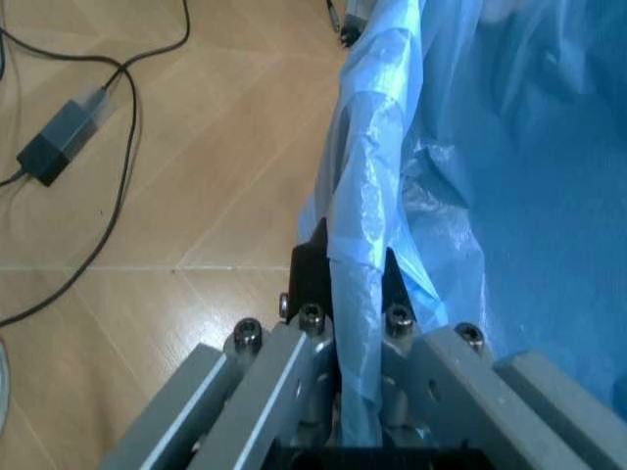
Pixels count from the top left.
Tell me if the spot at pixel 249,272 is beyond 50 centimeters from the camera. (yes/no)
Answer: yes
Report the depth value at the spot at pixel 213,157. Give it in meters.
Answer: 0.660 meters
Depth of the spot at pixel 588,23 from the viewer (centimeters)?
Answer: 16.5 centimeters
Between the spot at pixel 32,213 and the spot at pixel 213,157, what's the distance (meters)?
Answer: 0.329 meters
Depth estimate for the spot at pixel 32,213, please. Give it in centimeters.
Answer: 57.4 centimeters
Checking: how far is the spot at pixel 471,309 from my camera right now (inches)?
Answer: 8.1 inches
